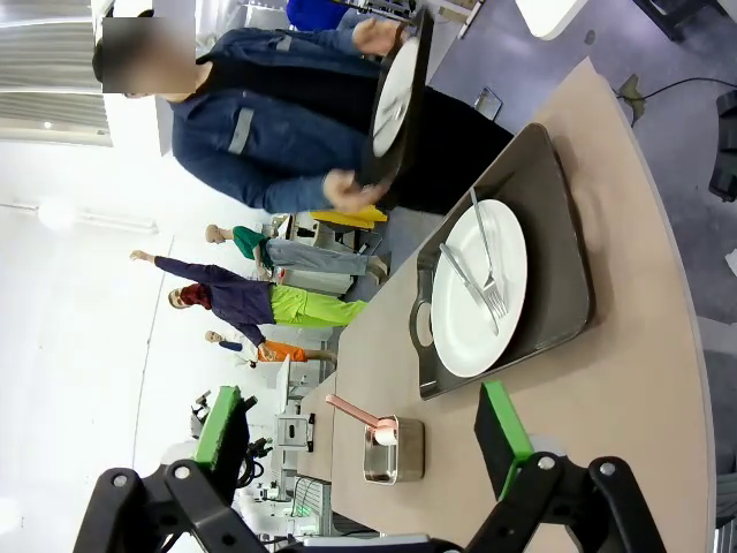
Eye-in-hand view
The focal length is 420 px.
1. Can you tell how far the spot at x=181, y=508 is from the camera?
Around 80 mm
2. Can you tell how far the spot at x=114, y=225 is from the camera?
Around 4780 mm
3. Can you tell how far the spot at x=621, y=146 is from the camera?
Around 371 mm
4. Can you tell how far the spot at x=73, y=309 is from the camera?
Around 4159 mm
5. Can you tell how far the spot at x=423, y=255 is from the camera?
Around 767 mm
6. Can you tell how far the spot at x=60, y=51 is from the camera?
Around 2813 mm
